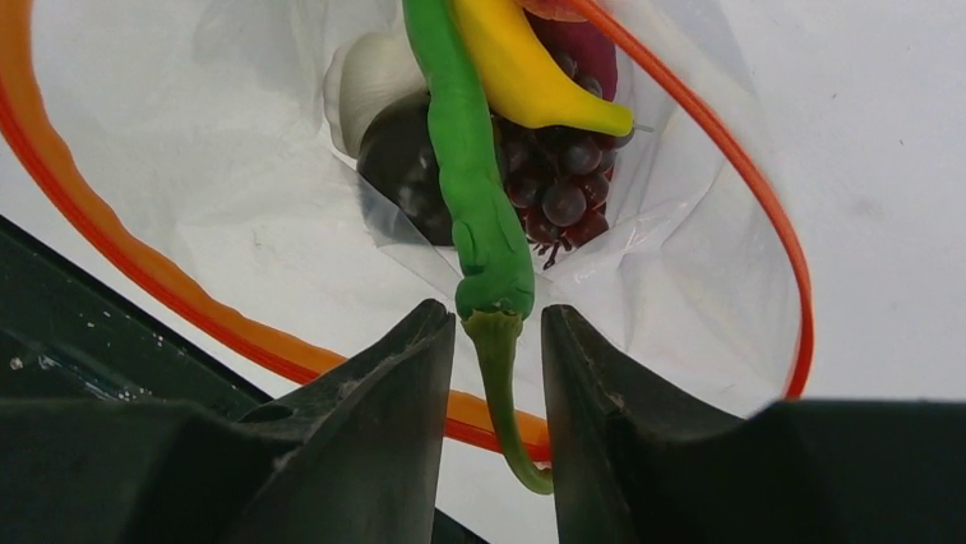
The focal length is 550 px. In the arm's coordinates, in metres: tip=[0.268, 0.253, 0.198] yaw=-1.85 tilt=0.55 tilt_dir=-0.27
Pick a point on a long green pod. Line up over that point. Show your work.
Long green pod: at (495, 289)
Spot straight below the gripper: (495, 301)
Gap right in the image ≈ -0.001 m
Gap up in the image ≈ 0.002 m
Image right, in the arm's axes = (cos(yaw), sin(yaw)) = (cos(-1.85), sin(-1.85)) = (-0.276, -0.961)
Image up, in the arm's axes = (-sin(yaw), cos(yaw)) = (0.961, -0.276)
Move = gap right × image right + gap up × image up = -0.001 × (-0.276, -0.961) + 0.002 × (0.961, -0.276) = (0.002, 0.000) m
New position = tip + move = (0.268, 0.253) + (0.002, 0.000) = (0.270, 0.253) m
Distance to move = √(0.002² + 0.000²) = 0.002 m
Lined up before moving (within 0.02 m)? 0.002 < 0.02, so yes
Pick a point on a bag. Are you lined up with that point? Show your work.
Bag: at (161, 42)
Spot straight below the gripper: (495, 301)
Gap right in the image ≈ -0.188 m
Gap up in the image ≈ 0.070 m
Image right, in the arm's axes = (cos(yaw), sin(yaw)) = (cos(-1.85), sin(-1.85)) = (-0.276, -0.961)
Image up, in the arm's axes = (-sin(yaw), cos(yaw)) = (0.961, -0.276)
Move = gap right × image right + gap up × image up = -0.188 × (-0.276, -0.961) + 0.070 × (0.961, -0.276) = (0.119, 0.161) m
New position = tip + move = (0.268, 0.253) + (0.119, 0.161) = (0.387, 0.414) m
Distance to move = √(0.119² + 0.161²) = 0.200 m
Lined up (within 0.02 m)? 0.200 ≥ 0.02, so no
